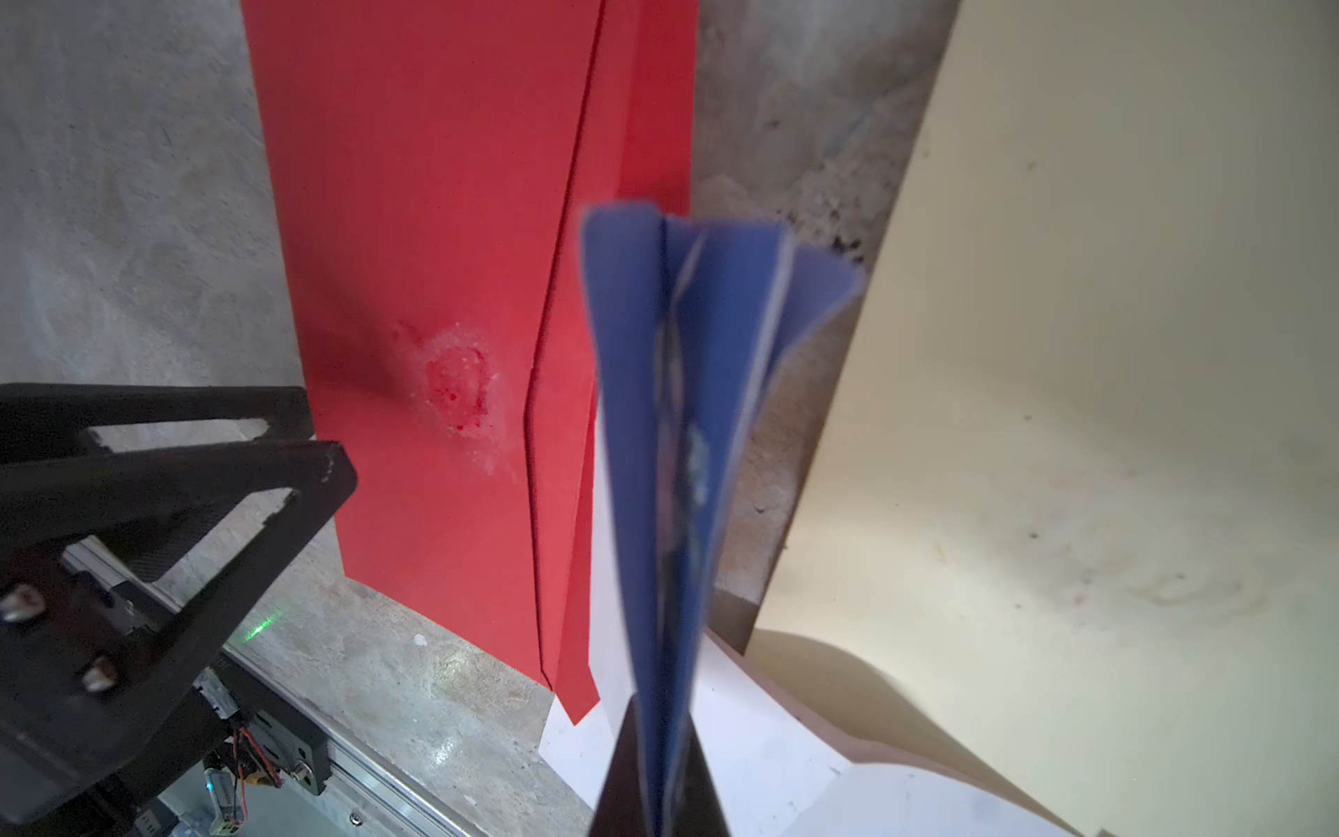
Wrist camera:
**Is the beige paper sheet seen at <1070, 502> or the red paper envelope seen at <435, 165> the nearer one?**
the beige paper sheet

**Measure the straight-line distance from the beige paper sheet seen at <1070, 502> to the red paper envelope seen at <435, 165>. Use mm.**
roughly 157 mm

